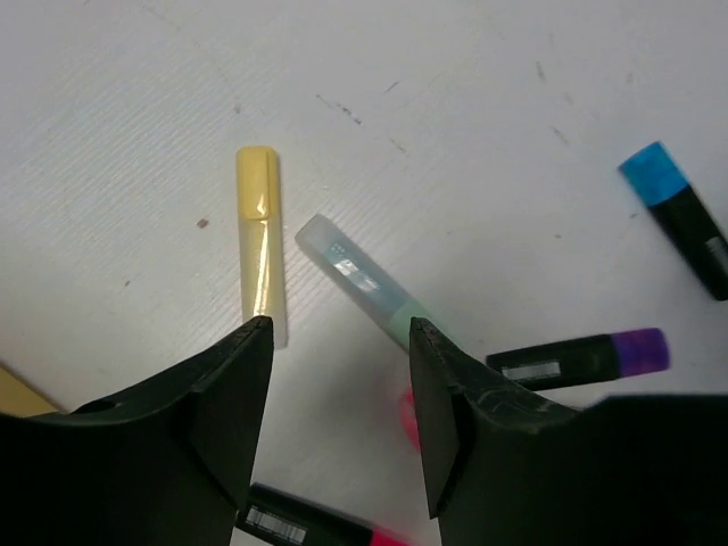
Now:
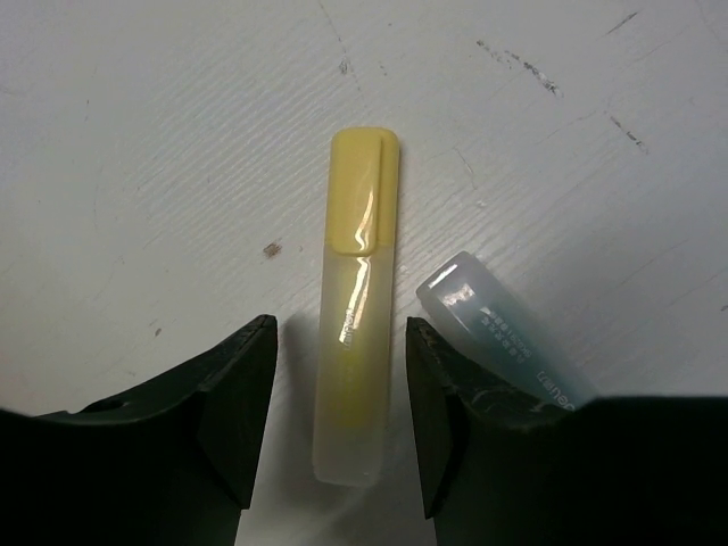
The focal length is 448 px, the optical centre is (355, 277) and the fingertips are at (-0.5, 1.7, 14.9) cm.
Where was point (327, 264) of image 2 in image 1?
[241, 227]
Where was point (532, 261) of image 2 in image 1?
[356, 217]
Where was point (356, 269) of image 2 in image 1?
[260, 227]
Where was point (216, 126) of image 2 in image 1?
[154, 146]
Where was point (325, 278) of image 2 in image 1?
[241, 235]
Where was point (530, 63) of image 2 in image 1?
[346, 108]
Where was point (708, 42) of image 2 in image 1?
[431, 100]
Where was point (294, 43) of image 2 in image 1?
[203, 93]
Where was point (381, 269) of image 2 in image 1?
[274, 228]
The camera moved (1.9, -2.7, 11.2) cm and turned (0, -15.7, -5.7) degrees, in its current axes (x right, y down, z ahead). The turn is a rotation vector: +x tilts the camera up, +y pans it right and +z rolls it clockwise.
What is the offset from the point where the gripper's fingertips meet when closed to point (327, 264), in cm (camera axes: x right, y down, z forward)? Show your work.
Match in image 1: (241, 227)
Lens distortion: small
Without the rotation = (241, 227) rotated by (0, 15.7, 5.7) degrees = (371, 224)
Shift in x = 371 − 327 = 44 px
Pixels from centre = 371 − 355 = 16 px
Depth = (focal length × move right − pixels from centre × move ahead) / shift = (448 × 1.9 − 16 × 11.2) / 44 = (851.2 − 179.2) / 44 = 672 / 44 = 15.3 cm
Right of the camera = (x − centre x) × depth / focal length = (327 − 355) × 15.3 / 448 = -1.0 cm
Down from the camera = (y − centre y) × depth / focal length = (264 − 277) × 15.3 / 448 = -0.4 cm
From the fingertips = (right, down, depth) − fingertips = (-1.0, -0.4, 15.3) − (-0.5, 1.7, 14.9) = (-0.5, -2.1, 0.4) cm
Between the fingers? no
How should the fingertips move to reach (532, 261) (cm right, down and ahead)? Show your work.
Match in image 1: (356, 217)
Lens distortion: small
Without the rotation = (356, 217) rotated by (0, 15.7, 5.7) degrees = (488, 221)
Shift in x = 488 − 532 = -44 px
Pixels from centre = 488 − 355 = 133 px
Depth = (focal length × move right − pixels from centre × move ahead) / shift = (448 × 1.9 − 133 × 11.2) / (-44) = (851.2 − 1489.6) / (-44) = -638.4 / (-44) = 14.5 cm
Right of the camera = (x − centre x) × depth / focal length = (532 − 355) × 14.5 / 448 = 5.7 cm
Down from the camera = (y − centre y) × depth / focal length = (261 − 277) × 14.5 / 448 = -0.5 cm
From the fingertips = (right, down, depth) − fingertips = (5.7, -0.5, 14.5) − (-0.5, 1.7, 14.9) = (6.2, -2.2, -0.4) cm
Between the fingers? no
